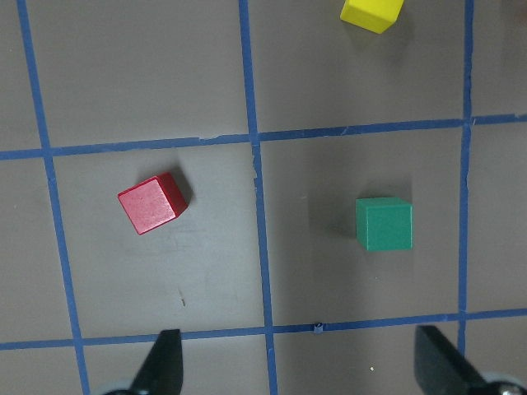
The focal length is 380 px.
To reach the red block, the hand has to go left.
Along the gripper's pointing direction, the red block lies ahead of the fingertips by 0.243 m.
